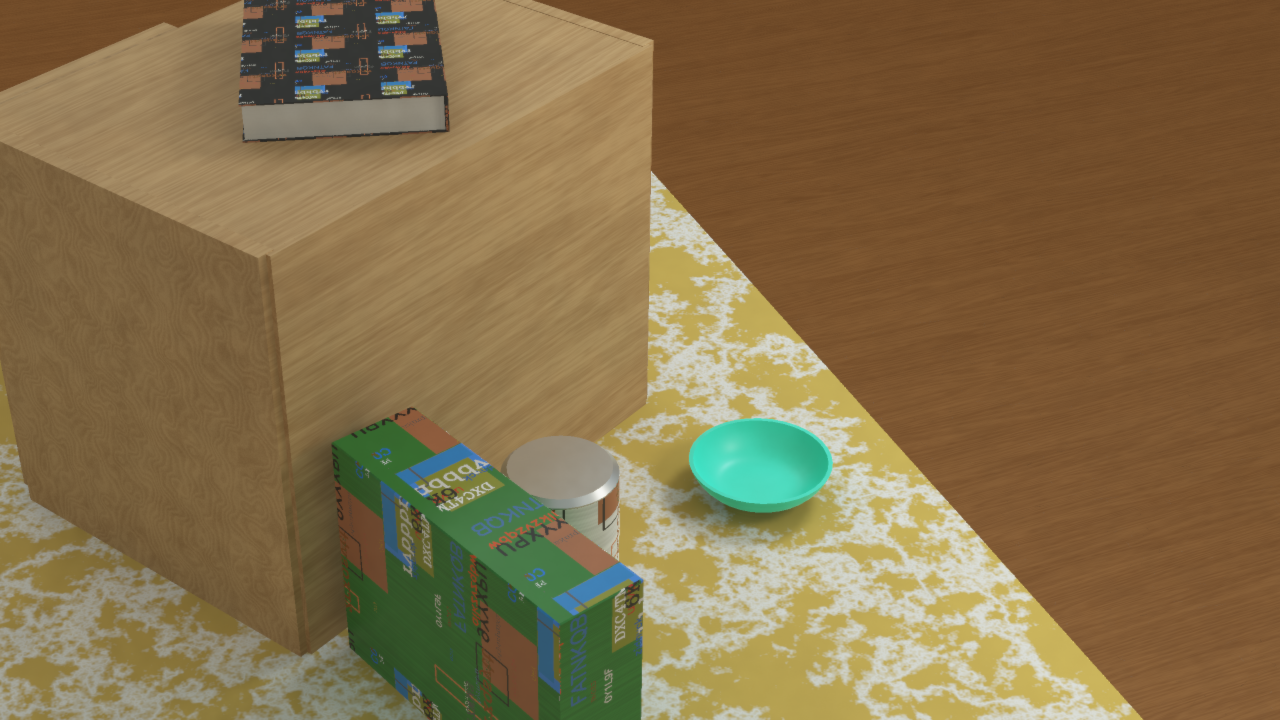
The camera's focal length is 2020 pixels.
Check whether the distance from the camera to the bowl @ [760, 464] is below 2.3 feet. Yes or no? No
If I'm looking through this camera, how far away is the box @ [478, 585]? Around 3.6 feet.
In this photo, does pixel [567, 48] lie less than 2 feet from the point the shot was taken from? Yes or no? No
Let me know whether pixel [54, 349] is farther from the camera than 1.7 feet. Yes or no? Yes
What's the range from the camera to pixel [302, 581]? Around 4.1 feet.
How much is the distance from the bowl @ [760, 464] to the book @ [341, 69]? roughly 1.4 feet
Could you estimate how far the book @ [341, 69] is from the camera? Close to 4.1 feet.
What depth does the camera see pixel [70, 624] at? Depth: 4.2 feet.
